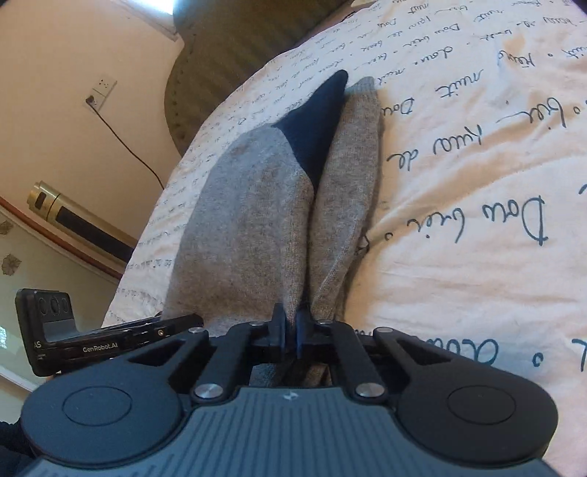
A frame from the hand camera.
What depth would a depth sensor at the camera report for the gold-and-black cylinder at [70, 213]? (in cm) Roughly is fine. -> 82 centimetres
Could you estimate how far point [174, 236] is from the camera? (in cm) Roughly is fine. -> 45 centimetres
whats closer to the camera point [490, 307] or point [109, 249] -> Point [490, 307]
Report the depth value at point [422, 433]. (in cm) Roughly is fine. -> 4 centimetres
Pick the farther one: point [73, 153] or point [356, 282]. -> Point [73, 153]
